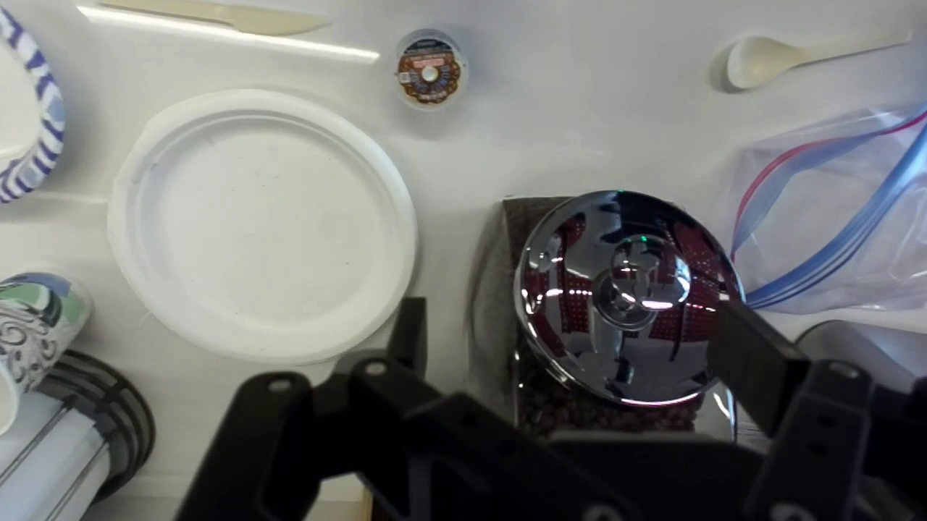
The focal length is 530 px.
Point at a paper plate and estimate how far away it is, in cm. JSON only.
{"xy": [262, 212], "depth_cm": 41.2}
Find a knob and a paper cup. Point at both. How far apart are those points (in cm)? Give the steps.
Knob: at (652, 277), depth ≈ 29.5 cm
Paper cup: at (46, 306), depth ≈ 38.3 cm
Offset across the image ≈ 40.6 cm
Depth offset = 38.3 - 29.5 = 8.8 cm
Total distance = √(offset across the image² + depth offset²) = √(40.6² + 8.8²) = 41.5 cm
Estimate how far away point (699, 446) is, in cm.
9.4
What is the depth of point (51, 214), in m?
0.400
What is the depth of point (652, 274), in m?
0.295
